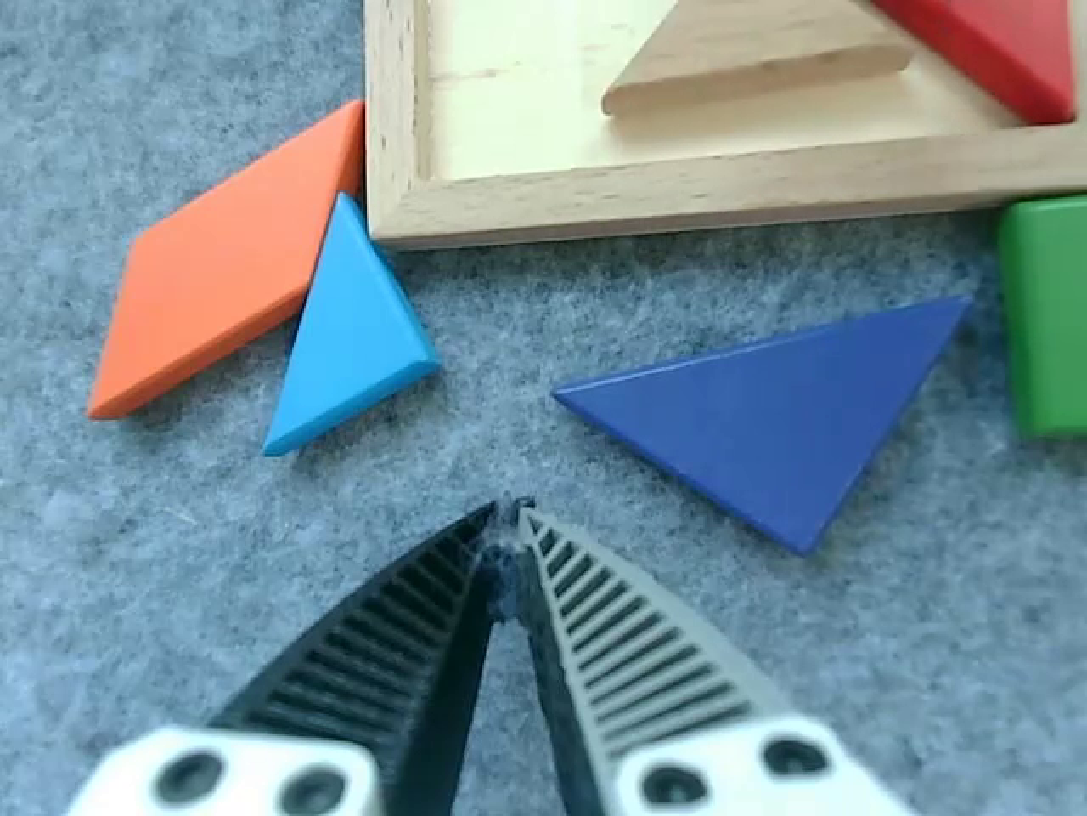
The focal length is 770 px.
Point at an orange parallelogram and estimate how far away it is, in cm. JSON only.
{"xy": [221, 271], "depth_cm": 13.7}
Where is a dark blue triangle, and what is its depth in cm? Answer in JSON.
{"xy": [771, 425], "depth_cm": 11.9}
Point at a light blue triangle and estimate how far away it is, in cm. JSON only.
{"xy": [364, 347], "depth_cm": 13.2}
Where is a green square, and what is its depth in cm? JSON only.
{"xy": [1043, 233], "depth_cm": 11.4}
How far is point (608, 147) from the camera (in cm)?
13.2
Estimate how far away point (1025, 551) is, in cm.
12.0
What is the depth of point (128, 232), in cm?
15.0
